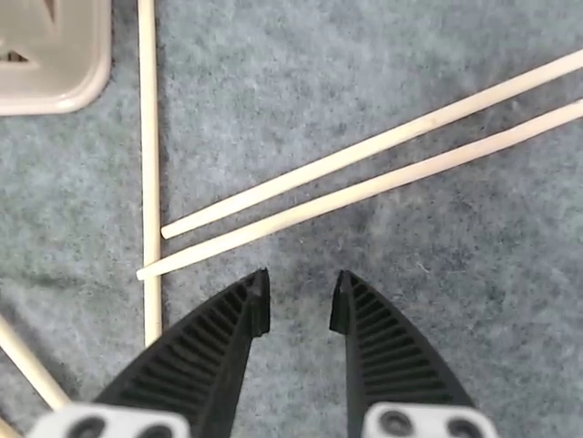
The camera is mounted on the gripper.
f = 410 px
> How distant is point (552, 75) from point (200, 136)?
A: 10 inches B: 5 inches
B: 5 inches
> Camera distance of point (200, 136)?
A: 10 inches B: 6 inches
B: 6 inches
> What distance is there between point (102, 165) and point (101, 315)? Roughly is fine.
2 inches.
> Give me the range from the camera to point (101, 315).
A: 6 inches B: 23 inches C: 9 inches D: 14 inches
A: 6 inches
